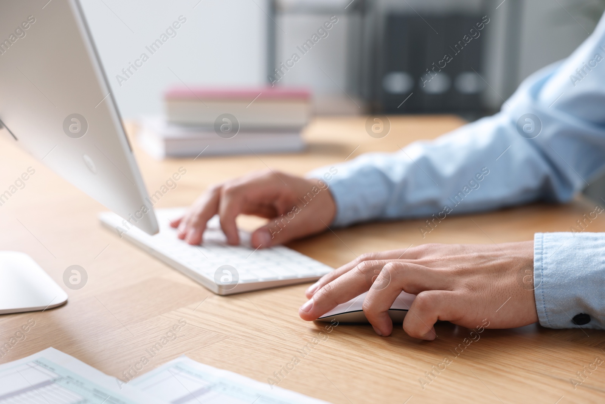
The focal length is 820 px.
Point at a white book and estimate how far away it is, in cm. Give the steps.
Pixel: (211, 142)
Endpoints: (138, 137), (304, 145)
Apparent size = √((304 − 138)² + (145 − 137)²) = 166 px
Physical size ≈ 24.1 cm
Distance from the camera = focal length × physical size ÷ apparent size = 820 × 24.1 ÷ 166 = 119.0 cm
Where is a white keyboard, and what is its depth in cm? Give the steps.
Pixel: (220, 257)
Endpoints: (100, 220), (329, 271)
Apparent size = √((329 − 100)² + (271 − 220)²) = 235 px
Physical size ≈ 21.1 cm
Distance from the camera = focal length × physical size ÷ apparent size = 820 × 21.1 ÷ 235 = 73.6 cm
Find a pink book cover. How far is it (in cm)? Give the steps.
Pixel: (236, 93)
Endpoints: (165, 93), (310, 93)
Apparent size = 310 − 165 = 145 px
Physical size ≈ 21.2 cm
Distance from the camera = focal length × physical size ÷ apparent size = 820 × 21.2 ÷ 145 = 119.9 cm
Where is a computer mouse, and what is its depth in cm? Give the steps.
Pixel: (358, 314)
Endpoints: (317, 320), (411, 303)
Apparent size = √((411 − 317)² + (320 − 303)²) = 96 px
Physical size ≈ 7.4 cm
Distance from the camera = focal length × physical size ÷ apparent size = 820 × 7.4 ÷ 96 = 63.2 cm
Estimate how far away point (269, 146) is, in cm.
120.7
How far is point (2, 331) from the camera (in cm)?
62.2
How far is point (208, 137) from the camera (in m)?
1.175
